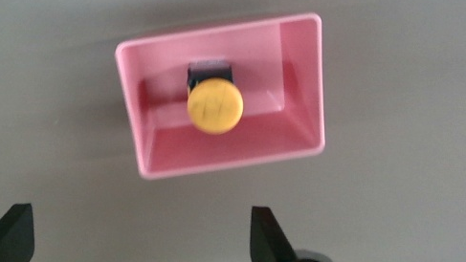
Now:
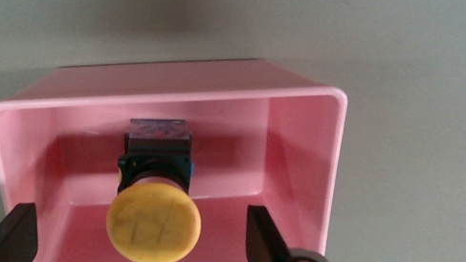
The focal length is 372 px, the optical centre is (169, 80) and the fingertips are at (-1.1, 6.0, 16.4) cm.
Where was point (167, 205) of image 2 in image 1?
[222, 90]
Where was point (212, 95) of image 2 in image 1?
[241, 25]
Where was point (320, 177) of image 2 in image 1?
[314, 76]
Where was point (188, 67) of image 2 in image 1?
[224, 20]
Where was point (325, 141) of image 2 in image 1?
[313, 52]
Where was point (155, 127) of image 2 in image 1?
[207, 63]
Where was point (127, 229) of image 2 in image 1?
[200, 109]
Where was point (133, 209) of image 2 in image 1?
[203, 95]
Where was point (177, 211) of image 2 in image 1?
[228, 94]
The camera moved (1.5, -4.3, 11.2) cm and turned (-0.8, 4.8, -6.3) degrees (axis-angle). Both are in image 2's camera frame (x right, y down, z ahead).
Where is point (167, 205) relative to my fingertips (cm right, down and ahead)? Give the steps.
In image 1: (222, 90)
Lens distortion: small
With the camera's turn undone = (222, 90) rotated by (0.8, -4.8, 6.3) degrees = (189, 89)
Parallax in y = 89 - 205 = -116 px
Pixels from centre = 89 - 80 = 9 px
Depth = (focal length * move down - pixels from centre * move ahead) / parallax = (372 * (-4.3) - 9 * 11.2) / (-116) = (-1599.6 - 100.8) / (-116) = -1700.4 / (-116) = 14.7 cm
Right of the camera = (x - centre x) * depth / focal length = (167 - 169) * 14.7 / 372 = -0.1 cm
Down from the camera = (y - centre y) * depth / focal length = (205 - 80) * 14.7 / 372 = 4.9 cm
From the fingertips = (right, down, depth) - fingertips = (-0.1, 4.9, 14.7) - (-1.1, 6.0, 16.4) = (1.0, -1.1, -1.7) cm
Between the fingers? maybe
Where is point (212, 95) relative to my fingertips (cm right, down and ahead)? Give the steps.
In image 1: (241, 25)
Lens distortion: small
With the camera's turn undone = (241, 25) rotated by (0.8, -4.8, 6.3) degrees = (215, 27)
Parallax in y = 27 - 95 = -68 px
Pixels from centre = 27 - 80 = -53 px
Depth = (focal length * move down - pixels from centre * move ahead) / parallax = (372 * (-4.3) - (-53) * 11.2) / (-68) = (-1599.6 - (-593.6)) / (-68) = -1006 / (-68) = 14.8 cm
Right of the camera = (x - centre x) * depth / focal length = (212 - 169) * 14.8 / 372 = 1.7 cm
Down from the camera = (y - centre y) * depth / focal length = (95 - 80) * 14.8 / 372 = 0.6 cm
From the fingertips = (right, down, depth) - fingertips = (1.7, 0.6, 14.8) - (-1.1, 6.0, 16.4) = (2.8, -5.4, -1.6) cm
Between the fingers? no
